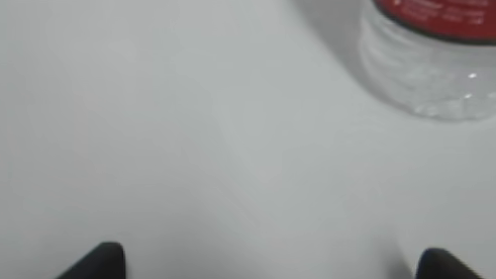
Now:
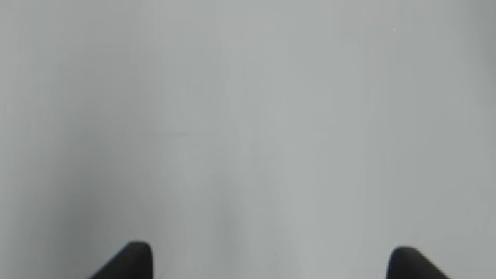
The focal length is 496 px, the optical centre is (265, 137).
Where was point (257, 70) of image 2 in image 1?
out of view
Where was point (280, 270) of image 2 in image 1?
out of view
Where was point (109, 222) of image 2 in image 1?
out of view
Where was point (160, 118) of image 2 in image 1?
out of view
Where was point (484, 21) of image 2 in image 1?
out of view
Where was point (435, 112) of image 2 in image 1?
out of view
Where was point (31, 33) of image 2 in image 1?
out of view
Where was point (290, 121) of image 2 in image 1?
out of view
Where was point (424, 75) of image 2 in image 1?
out of view
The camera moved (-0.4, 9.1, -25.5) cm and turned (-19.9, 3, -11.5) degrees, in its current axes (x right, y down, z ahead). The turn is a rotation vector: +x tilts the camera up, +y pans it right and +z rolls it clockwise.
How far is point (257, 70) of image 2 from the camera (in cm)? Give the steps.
Match in image 1: out of view, so can't triangulate
Estimated depth ≈ 36.1 cm
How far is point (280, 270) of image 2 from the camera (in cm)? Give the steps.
Match in image 1: out of view, so can't triangulate
Estimated depth ≈ 30.9 cm
